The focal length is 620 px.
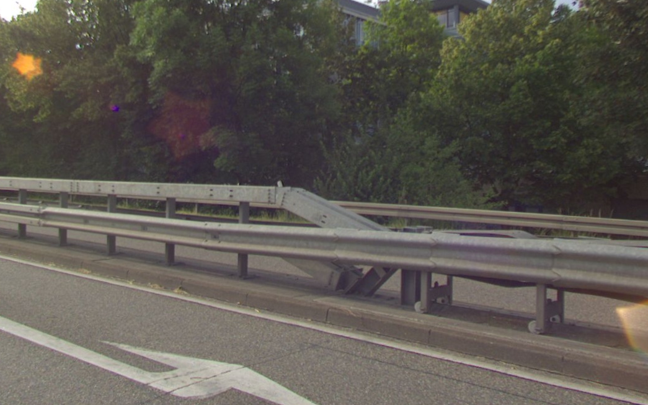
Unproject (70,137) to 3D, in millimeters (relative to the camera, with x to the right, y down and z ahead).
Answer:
(-13796, -3412, 32196)

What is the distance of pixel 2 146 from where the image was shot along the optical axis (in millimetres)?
39249

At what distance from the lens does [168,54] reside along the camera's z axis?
21.2m

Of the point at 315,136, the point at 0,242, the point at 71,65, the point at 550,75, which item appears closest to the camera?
the point at 0,242

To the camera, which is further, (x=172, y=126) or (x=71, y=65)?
(x=71, y=65)

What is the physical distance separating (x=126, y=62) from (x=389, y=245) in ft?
65.9

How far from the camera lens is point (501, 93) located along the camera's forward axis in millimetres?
24927

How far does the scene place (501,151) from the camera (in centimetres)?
2497

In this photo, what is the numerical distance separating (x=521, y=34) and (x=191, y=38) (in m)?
14.6

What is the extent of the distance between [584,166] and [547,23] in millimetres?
5794

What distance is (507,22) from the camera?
2717 cm

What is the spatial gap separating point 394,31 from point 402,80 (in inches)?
104

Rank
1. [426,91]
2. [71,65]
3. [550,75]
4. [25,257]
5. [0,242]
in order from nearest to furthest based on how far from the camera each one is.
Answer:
1. [25,257]
2. [0,242]
3. [550,75]
4. [71,65]
5. [426,91]

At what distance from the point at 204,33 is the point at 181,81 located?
272 cm

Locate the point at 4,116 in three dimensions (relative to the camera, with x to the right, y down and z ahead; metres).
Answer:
(-17.53, -4.53, 31.91)

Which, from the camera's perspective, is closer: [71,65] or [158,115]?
[158,115]

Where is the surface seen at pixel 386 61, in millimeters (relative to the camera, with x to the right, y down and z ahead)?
(3291, -7396, 33536)

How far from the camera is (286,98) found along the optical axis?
884 inches

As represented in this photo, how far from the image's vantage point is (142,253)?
10.8 m

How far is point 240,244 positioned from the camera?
6.94 m

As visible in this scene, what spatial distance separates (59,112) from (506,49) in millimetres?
19812

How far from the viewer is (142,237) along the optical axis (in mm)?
7837

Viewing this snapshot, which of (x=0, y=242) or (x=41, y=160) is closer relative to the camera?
(x=0, y=242)
